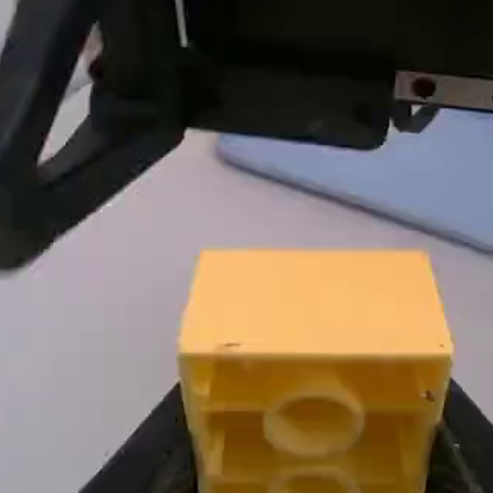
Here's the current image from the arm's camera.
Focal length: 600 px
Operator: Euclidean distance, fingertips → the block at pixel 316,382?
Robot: Around 2.6 cm
